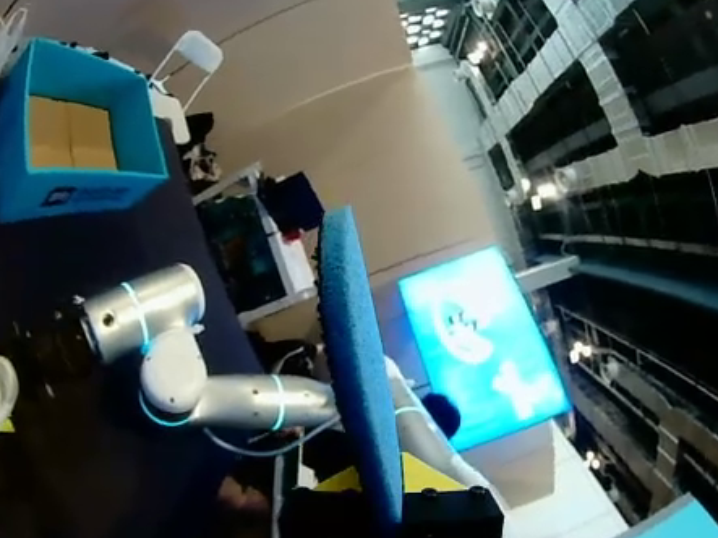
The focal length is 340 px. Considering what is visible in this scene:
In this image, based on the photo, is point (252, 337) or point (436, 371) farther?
point (252, 337)

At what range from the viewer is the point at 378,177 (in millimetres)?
2294

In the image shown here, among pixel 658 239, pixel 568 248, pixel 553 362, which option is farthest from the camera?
pixel 568 248

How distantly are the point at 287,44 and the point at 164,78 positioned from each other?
3.128 ft

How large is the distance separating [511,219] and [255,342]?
5564mm

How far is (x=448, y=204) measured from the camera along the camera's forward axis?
2.20 m

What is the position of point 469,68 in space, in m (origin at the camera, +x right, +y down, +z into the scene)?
(1.993, -4.016, 5.651)

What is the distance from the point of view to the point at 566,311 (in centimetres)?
574.0

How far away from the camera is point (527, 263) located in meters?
5.91

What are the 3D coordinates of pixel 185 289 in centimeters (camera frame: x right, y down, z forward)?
(-25.4, 2.1, 45.7)

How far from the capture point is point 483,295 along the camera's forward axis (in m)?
1.77

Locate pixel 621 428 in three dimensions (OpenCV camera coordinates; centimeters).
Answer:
(466.0, 266.9, 426.2)

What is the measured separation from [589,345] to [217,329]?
21.337 ft

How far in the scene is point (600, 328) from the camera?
16.220ft

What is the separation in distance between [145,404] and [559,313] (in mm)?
7005

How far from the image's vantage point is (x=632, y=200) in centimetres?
365.9

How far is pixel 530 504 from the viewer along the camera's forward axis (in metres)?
2.10

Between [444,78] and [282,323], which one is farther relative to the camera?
[444,78]

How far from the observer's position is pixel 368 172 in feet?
7.58

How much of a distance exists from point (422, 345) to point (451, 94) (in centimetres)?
585.4

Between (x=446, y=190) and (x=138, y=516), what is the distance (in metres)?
2.27

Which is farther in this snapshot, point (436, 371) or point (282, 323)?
point (282, 323)

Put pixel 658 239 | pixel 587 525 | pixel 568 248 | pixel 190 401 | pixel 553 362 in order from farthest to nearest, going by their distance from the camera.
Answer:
1. pixel 568 248
2. pixel 658 239
3. pixel 587 525
4. pixel 553 362
5. pixel 190 401
